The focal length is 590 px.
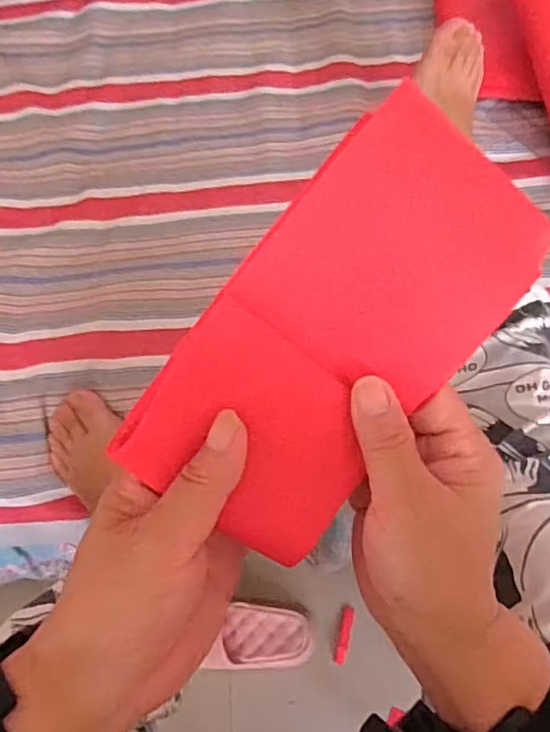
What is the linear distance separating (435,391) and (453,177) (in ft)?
0.283

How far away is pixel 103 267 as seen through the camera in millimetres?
633

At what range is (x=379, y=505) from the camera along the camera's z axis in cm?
23.0

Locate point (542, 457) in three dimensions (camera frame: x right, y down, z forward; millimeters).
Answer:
(204, 70, 433)

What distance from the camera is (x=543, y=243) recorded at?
0.232 m

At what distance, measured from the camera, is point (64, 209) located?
0.661m

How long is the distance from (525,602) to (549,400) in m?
0.161

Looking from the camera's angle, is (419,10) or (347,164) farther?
(419,10)

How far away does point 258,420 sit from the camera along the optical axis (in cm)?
24.4

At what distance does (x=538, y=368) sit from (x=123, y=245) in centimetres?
43.4

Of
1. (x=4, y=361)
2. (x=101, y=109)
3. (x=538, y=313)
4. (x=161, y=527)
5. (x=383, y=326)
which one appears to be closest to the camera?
(x=161, y=527)

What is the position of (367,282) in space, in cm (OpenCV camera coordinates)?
(3.8, -3.4, 23.9)

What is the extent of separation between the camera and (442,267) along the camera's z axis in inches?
9.35

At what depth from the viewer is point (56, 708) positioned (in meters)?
0.200

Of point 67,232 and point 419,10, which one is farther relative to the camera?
point 419,10

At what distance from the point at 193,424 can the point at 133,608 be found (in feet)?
0.234

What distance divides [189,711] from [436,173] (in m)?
0.909

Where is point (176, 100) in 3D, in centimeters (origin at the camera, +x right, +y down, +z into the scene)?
(-11.4, -30.8, 70.2)

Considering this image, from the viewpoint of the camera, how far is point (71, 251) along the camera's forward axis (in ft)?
2.103

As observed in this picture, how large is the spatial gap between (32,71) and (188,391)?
2.217 ft

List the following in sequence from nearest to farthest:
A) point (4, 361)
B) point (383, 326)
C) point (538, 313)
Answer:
point (383, 326)
point (538, 313)
point (4, 361)

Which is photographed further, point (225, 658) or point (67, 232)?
point (225, 658)

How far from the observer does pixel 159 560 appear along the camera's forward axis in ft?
0.688
